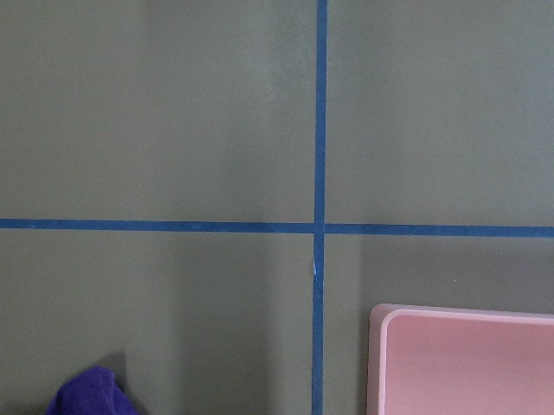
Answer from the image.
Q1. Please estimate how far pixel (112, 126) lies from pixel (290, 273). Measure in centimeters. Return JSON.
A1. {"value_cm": 23.8}

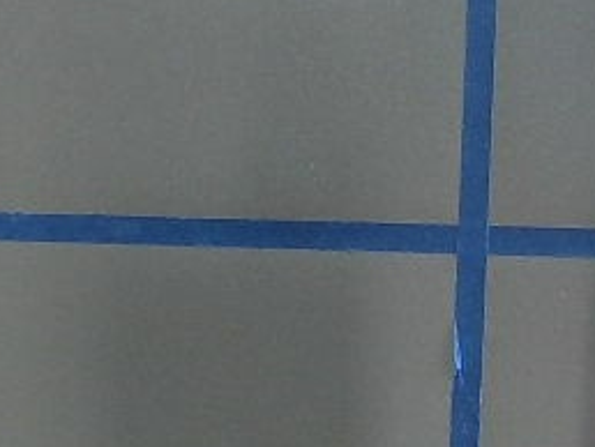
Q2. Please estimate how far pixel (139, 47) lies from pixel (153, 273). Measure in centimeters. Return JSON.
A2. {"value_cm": 8.1}

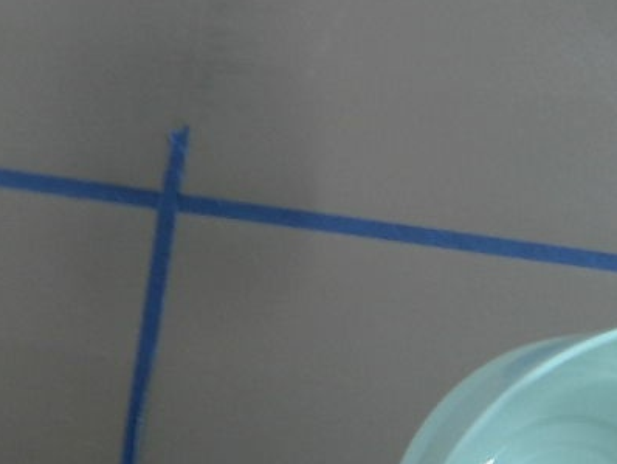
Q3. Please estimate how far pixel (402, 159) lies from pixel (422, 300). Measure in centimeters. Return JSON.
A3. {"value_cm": 7.7}

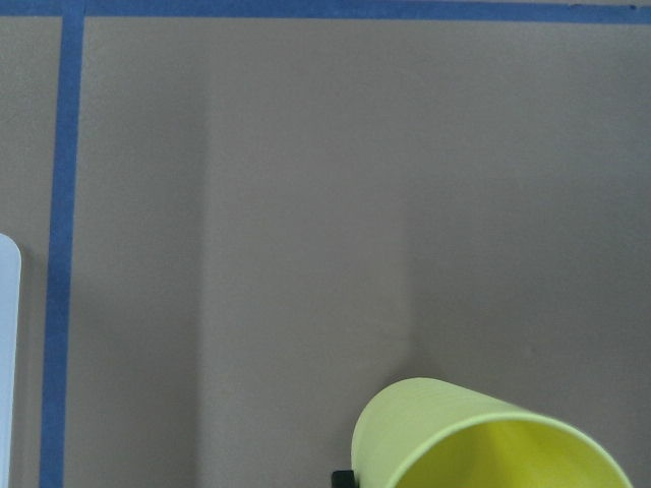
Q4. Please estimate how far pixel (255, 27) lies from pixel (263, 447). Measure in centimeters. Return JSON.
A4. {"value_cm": 19.0}

